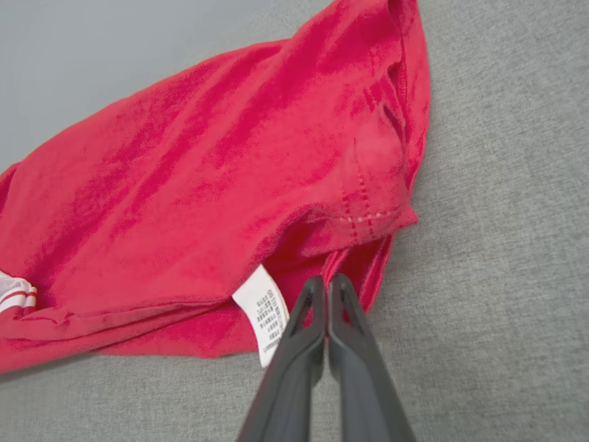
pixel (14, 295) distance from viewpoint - 236 millimeters
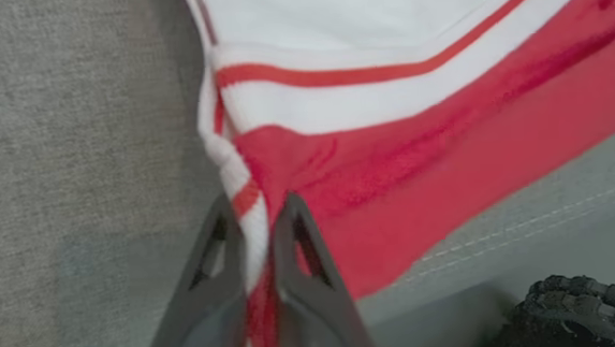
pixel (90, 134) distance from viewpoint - 147 millimeters
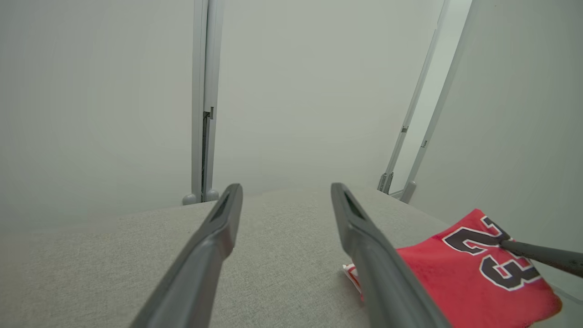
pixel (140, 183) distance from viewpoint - 582 millimeters
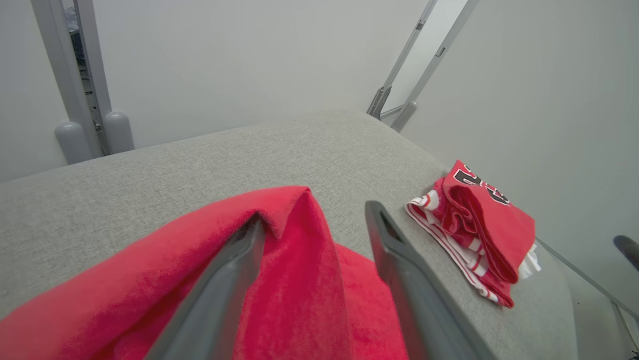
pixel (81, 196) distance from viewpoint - 188 millimeters
